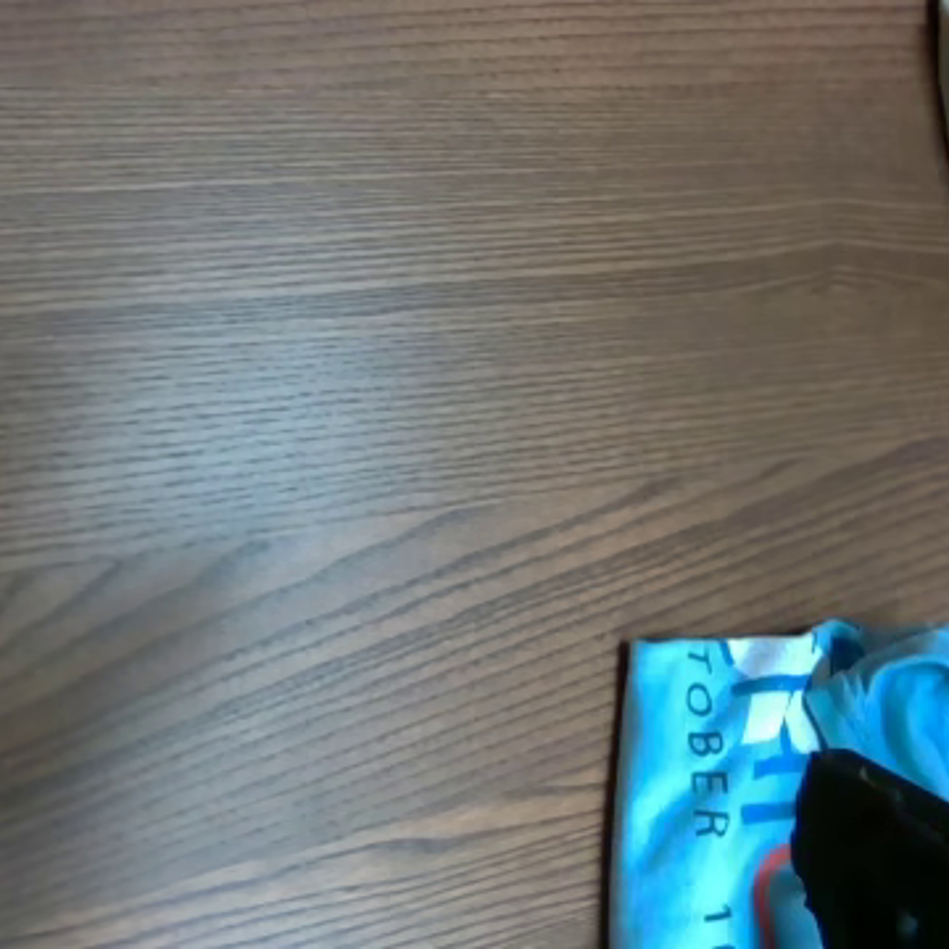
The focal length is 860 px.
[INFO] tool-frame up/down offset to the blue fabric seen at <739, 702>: 17.4 cm down
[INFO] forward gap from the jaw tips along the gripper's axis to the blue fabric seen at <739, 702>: 21.4 cm
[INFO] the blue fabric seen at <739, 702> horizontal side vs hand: right
